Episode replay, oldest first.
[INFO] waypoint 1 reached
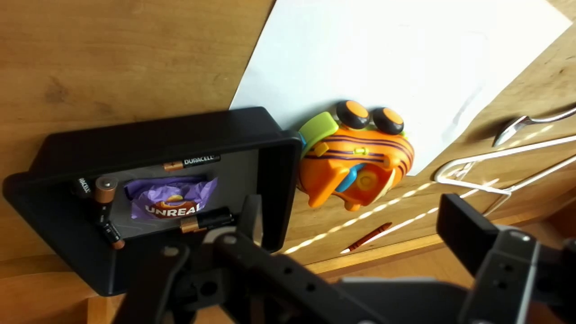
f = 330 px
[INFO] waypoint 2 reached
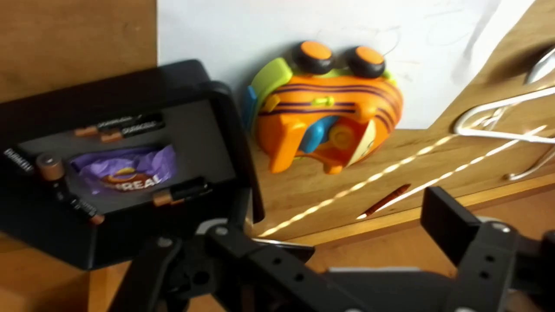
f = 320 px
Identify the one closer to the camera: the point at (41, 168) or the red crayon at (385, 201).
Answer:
the point at (41, 168)
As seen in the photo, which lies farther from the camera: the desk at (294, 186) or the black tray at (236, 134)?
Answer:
the desk
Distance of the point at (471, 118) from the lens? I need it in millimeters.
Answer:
364 millimeters
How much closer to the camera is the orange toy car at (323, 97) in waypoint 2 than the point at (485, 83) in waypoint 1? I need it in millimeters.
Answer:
120 millimeters
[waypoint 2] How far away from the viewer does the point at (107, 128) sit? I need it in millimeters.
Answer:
215 millimeters
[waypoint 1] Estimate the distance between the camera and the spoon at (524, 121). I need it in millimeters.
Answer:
404 millimeters
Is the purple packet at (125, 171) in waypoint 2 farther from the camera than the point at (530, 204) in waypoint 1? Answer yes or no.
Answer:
no
